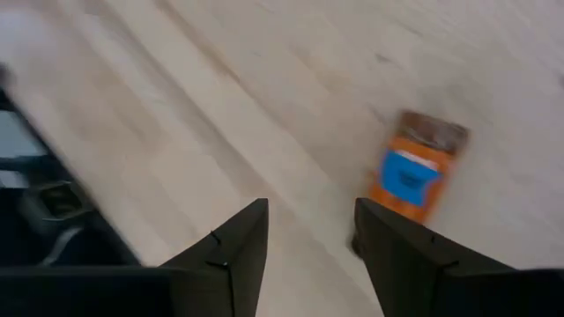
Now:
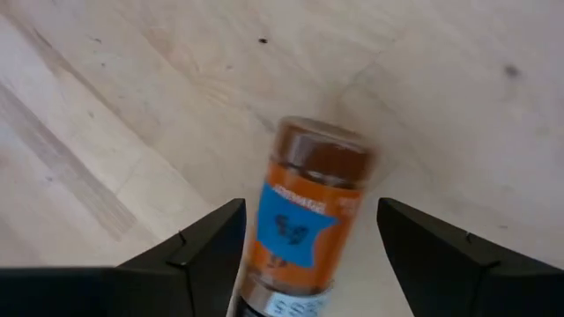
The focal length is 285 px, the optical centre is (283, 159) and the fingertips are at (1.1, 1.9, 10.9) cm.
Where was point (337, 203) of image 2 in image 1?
[443, 163]
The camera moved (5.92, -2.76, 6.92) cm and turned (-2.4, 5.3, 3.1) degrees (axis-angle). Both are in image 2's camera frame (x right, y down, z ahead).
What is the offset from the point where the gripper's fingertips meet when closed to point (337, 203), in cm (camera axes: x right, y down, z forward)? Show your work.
Same point in image 1: (443, 163)
Lens distortion: small
With the camera's turn undone = (443, 163) rotated by (2.4, -5.3, -3.1) degrees = (410, 144)
Shift in x = 410 − 337 = 73 px
Pixels from centre = 410 − 283 = 127 px
Depth = (focal length × move right − pixels from centre × move ahead) ÷ shift = (285 × 5.92 − 127 × 6.92) ÷ 73 = (1687.2 − 878.84) ÷ 73 = 808.36 ÷ 73 = 11.1 cm
Right of the camera = (x − centre x) × depth ÷ focal length = (337 − 283) × 11.1 ÷ 285 = 2.1 cm
Down from the camera = (y − centre y) × depth ÷ focal length = (203 − 159) × 11.1 ÷ 285 = 1.7 cm
Offset = (right, down, depth) − fingertips = (2.1, 1.7, 11.1) − (1.1, 1.9, 10.9) = (1.0, -0.2, 0.2) cm
Between the fingers? yes
